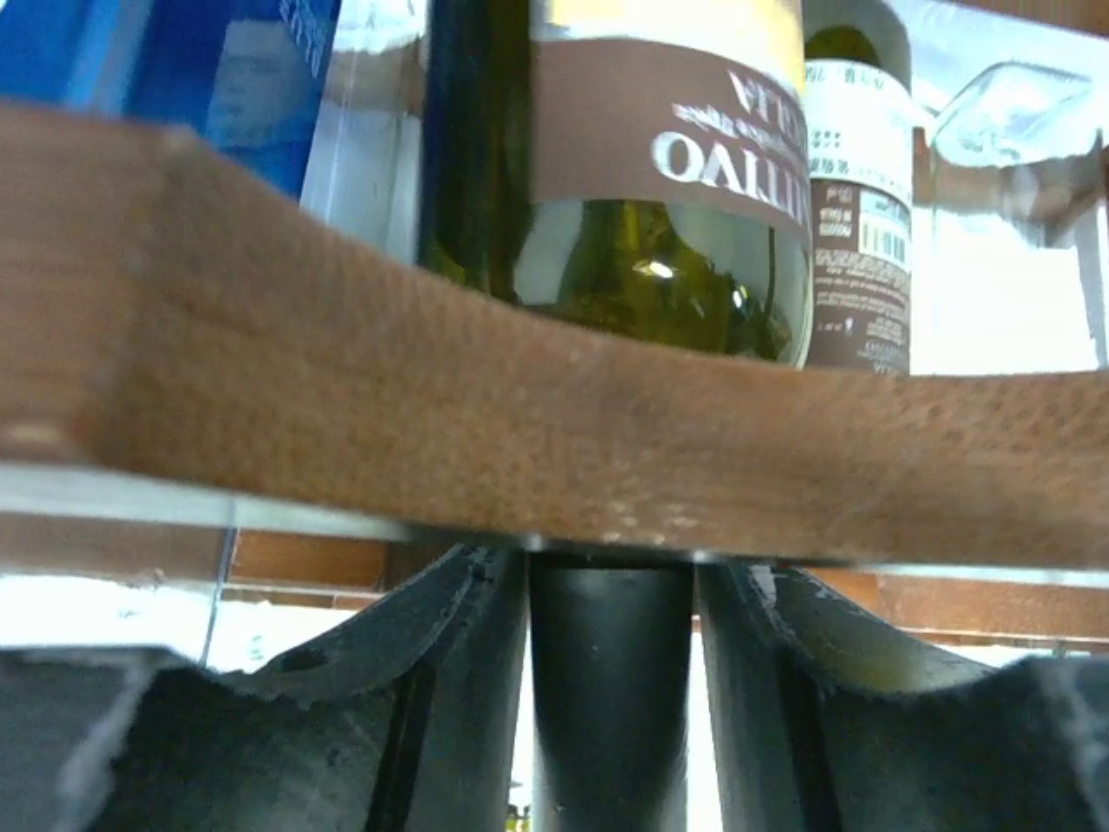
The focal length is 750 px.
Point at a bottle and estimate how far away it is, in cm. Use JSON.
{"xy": [619, 189], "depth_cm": 10.9}
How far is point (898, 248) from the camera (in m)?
0.263
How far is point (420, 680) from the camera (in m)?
0.068
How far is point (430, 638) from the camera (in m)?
0.081
